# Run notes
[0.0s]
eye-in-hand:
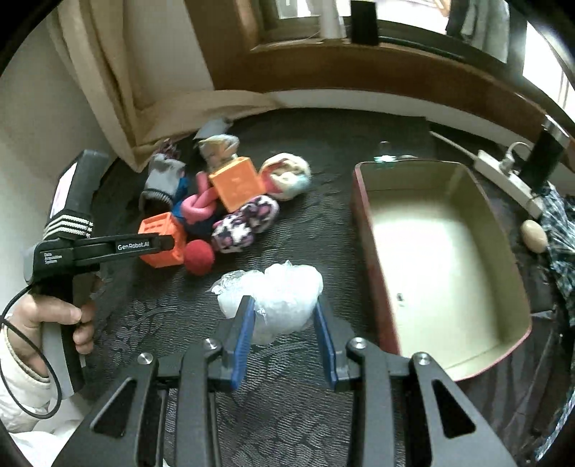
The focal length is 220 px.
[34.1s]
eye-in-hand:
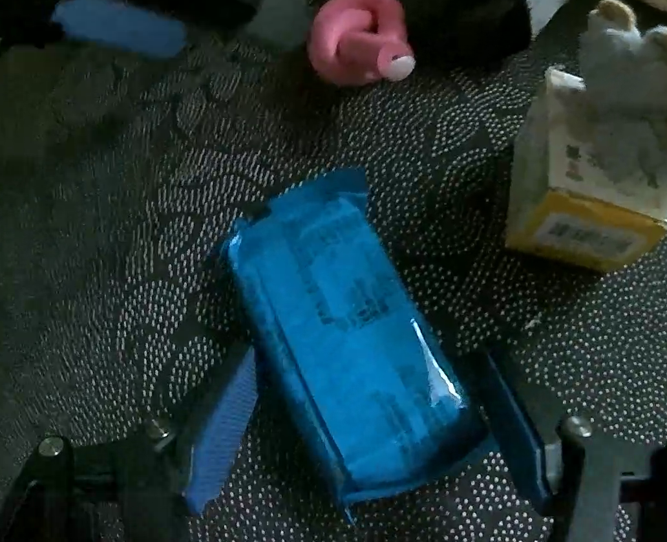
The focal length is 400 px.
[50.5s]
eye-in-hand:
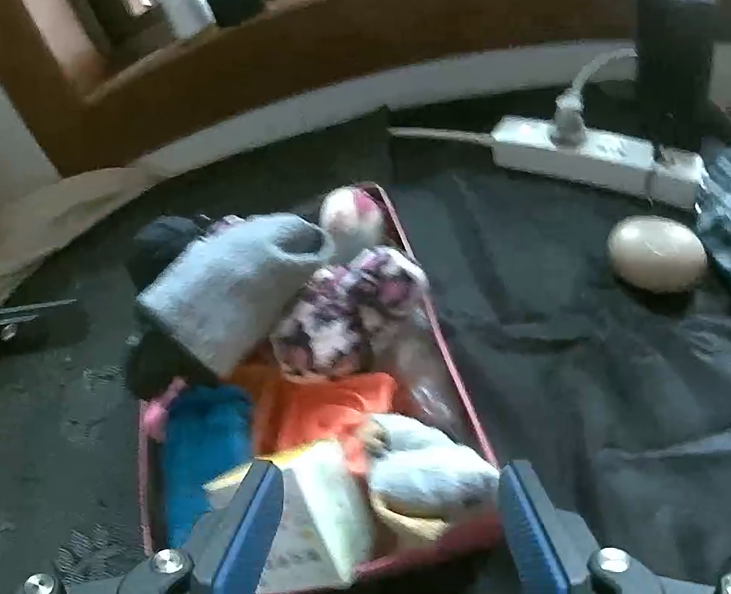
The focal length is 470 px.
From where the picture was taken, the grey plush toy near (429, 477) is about 15.6cm away.
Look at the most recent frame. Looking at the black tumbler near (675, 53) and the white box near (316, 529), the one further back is the black tumbler.
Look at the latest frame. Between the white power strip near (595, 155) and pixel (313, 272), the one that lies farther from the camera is the white power strip near (595, 155).
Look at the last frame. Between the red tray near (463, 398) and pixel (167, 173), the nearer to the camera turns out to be the red tray near (463, 398).
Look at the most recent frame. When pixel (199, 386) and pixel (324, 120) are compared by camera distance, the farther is pixel (324, 120).
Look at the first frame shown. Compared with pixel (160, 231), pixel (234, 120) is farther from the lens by 18.9cm.
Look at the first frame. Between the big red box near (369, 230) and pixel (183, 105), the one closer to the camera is the big red box near (369, 230).
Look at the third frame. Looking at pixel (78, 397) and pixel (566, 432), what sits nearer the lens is pixel (566, 432).
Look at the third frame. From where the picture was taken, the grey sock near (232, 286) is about 20.3cm away.
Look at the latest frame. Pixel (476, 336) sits 28.7cm from the camera.
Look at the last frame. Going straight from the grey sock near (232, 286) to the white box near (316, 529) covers 11.0cm.
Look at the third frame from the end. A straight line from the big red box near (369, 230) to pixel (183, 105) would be 49.3cm long.
